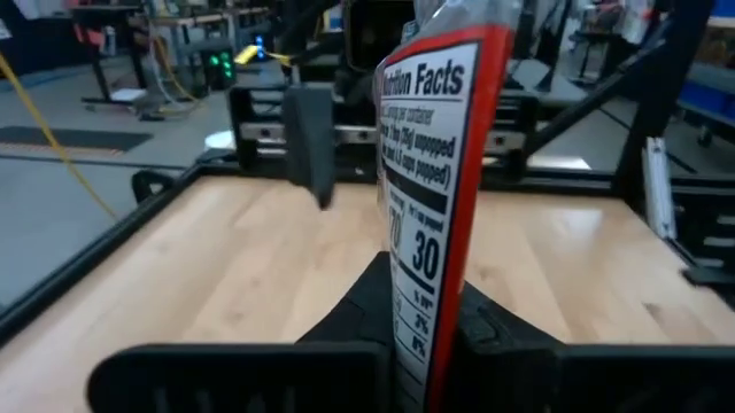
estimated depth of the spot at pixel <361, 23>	22.4cm
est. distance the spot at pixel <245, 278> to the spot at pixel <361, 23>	31.5cm
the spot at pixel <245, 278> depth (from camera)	43.1cm
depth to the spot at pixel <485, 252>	47.6cm
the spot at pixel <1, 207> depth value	221.0cm
